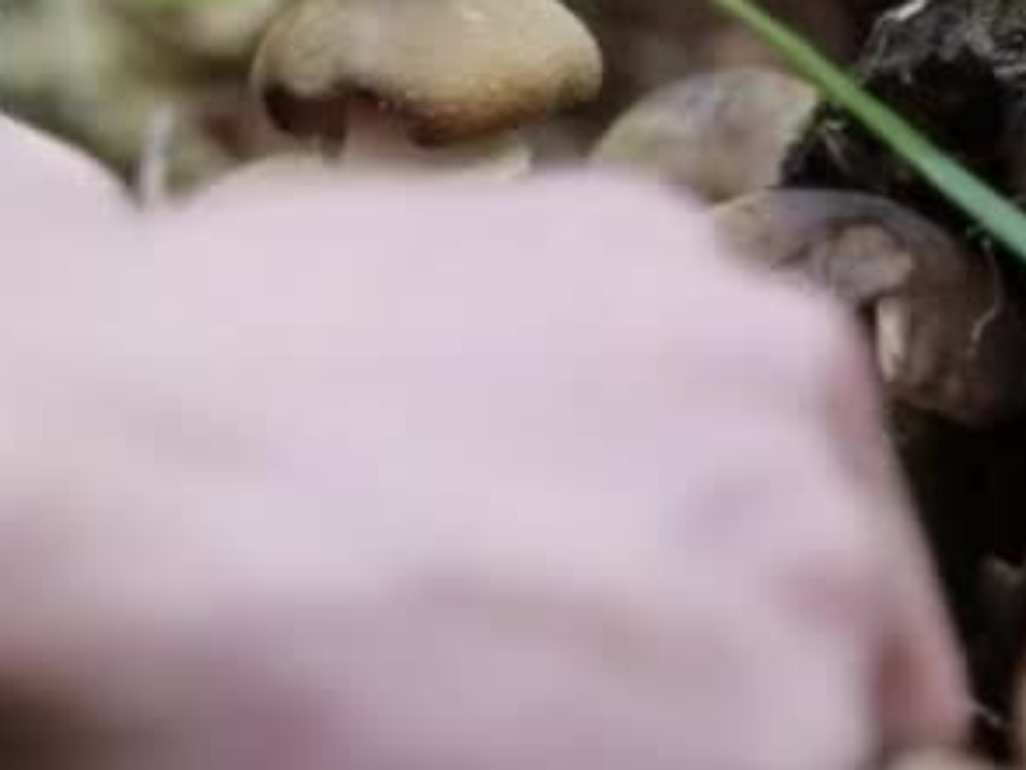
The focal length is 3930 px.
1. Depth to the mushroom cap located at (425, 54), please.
Depth: 26.0 in.
